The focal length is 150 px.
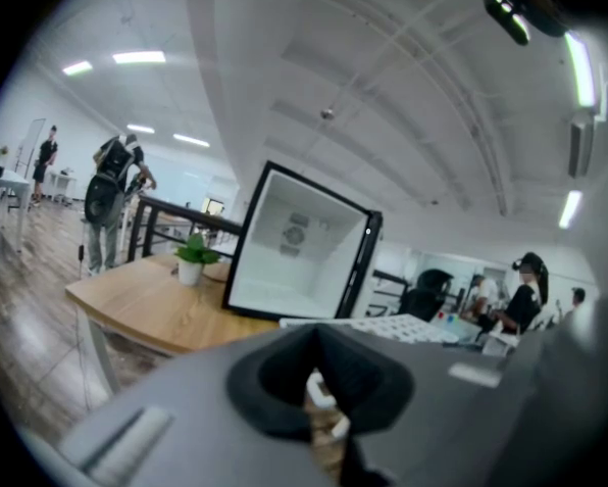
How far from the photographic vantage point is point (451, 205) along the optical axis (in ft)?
10.354

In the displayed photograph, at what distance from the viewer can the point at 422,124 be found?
1.778 m

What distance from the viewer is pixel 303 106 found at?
227.2 centimetres

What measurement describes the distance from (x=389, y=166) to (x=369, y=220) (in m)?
3.565

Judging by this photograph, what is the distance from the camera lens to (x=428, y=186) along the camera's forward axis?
119.70 inches

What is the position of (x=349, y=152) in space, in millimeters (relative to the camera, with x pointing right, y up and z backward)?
(1001, 2063, -3097)

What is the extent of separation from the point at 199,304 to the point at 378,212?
67.7 cm

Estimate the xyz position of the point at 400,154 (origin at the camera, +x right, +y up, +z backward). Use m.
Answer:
(1.990, 1.882, -2.620)

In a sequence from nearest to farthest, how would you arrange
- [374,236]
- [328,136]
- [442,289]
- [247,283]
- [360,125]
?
[374,236]
[247,283]
[442,289]
[360,125]
[328,136]

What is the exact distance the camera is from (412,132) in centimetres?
204.4

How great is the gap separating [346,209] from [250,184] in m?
4.143

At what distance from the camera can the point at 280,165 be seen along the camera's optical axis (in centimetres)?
42.3

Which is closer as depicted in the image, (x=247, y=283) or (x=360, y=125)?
(x=247, y=283)

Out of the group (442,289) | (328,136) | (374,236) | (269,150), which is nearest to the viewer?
(374,236)

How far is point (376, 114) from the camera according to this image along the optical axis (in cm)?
199.7

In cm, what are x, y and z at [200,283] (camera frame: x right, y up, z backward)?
(-42.6, -16.1, -55.9)

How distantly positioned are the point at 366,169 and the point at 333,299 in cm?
384.1

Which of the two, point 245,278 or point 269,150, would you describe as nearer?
point 245,278

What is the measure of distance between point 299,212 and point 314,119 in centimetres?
294.4

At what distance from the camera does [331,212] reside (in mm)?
603

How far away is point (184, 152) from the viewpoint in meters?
3.533

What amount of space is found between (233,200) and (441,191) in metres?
5.611

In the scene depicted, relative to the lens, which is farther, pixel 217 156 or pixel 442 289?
pixel 217 156
